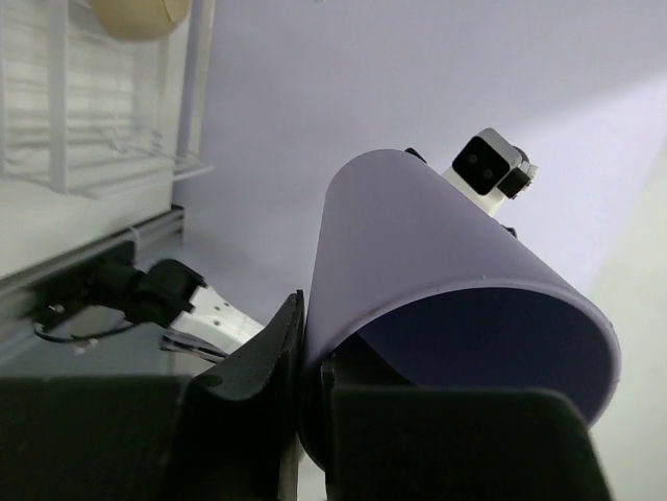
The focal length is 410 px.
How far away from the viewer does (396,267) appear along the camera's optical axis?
0.323 feet

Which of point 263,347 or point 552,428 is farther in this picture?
point 263,347

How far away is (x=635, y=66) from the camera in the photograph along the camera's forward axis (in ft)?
2.26

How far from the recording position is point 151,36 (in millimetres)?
434

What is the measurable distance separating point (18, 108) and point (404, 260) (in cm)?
46.5

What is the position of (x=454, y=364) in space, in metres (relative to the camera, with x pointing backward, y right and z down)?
(-0.156, 0.047, 0.043)

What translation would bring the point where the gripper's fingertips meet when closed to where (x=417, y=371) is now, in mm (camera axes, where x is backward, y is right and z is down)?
(-8, 39, 28)

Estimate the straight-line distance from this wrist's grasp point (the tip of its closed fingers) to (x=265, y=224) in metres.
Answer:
0.71

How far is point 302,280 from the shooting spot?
87.5 cm

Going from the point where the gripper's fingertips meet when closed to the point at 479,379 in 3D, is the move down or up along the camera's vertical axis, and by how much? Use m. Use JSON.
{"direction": "down", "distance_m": 0.028}

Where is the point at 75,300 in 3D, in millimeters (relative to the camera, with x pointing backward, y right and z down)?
(-541, -343, 63)

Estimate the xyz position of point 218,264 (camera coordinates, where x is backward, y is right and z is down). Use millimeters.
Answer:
(-882, -246, 25)

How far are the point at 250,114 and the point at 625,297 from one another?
87.9 cm

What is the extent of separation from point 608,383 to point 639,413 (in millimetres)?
1149

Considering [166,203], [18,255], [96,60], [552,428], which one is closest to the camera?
[552,428]

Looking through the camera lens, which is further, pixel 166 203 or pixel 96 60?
pixel 166 203

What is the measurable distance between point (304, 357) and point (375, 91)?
0.72m

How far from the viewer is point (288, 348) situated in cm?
9.3

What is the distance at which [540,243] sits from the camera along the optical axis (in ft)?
2.64

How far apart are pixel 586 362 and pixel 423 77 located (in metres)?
0.71

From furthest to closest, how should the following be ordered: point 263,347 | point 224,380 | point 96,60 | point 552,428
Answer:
point 96,60 → point 263,347 → point 224,380 → point 552,428

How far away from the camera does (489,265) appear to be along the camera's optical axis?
9.1 cm

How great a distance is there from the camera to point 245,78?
75.5 centimetres

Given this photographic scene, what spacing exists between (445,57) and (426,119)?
107mm

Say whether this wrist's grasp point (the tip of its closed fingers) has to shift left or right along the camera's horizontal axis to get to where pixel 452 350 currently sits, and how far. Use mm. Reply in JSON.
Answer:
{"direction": "right", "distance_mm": 53}

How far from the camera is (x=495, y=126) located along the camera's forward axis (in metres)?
0.74

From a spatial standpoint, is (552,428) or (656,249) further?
(656,249)
